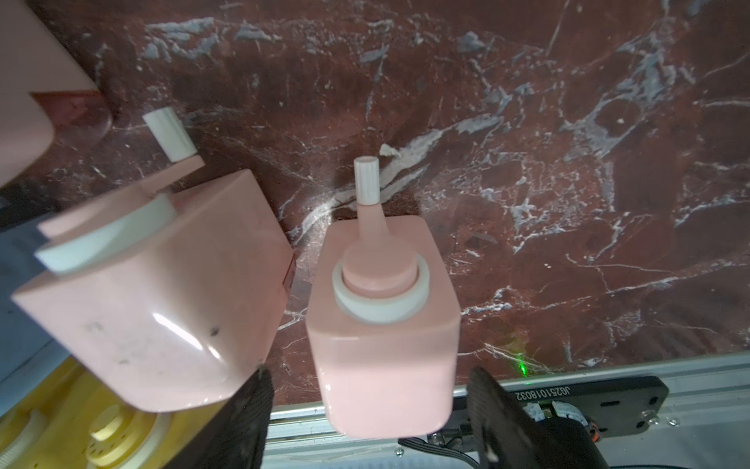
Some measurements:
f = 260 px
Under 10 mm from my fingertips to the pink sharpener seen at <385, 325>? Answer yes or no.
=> No
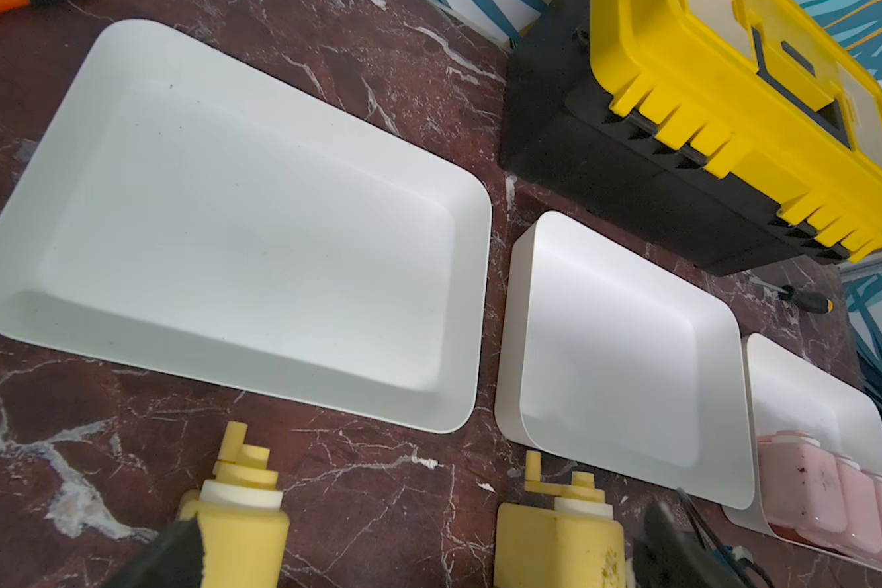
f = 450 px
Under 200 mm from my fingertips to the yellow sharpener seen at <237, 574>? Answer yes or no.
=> Yes
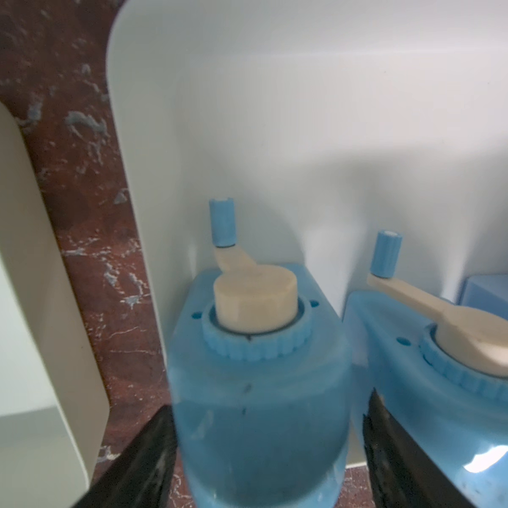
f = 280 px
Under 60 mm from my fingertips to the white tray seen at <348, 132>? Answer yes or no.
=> No
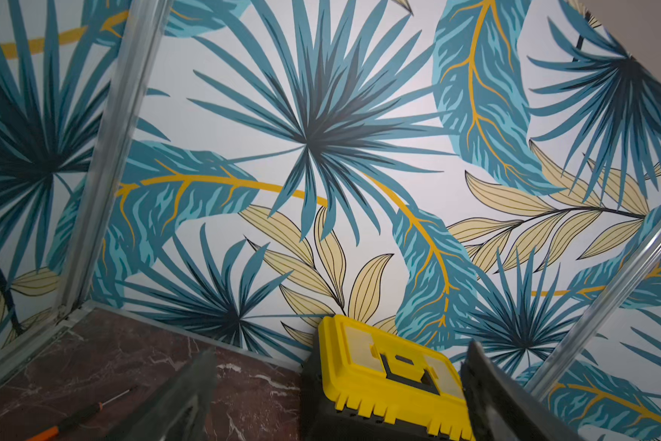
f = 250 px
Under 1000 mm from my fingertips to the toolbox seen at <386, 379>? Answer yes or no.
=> Yes
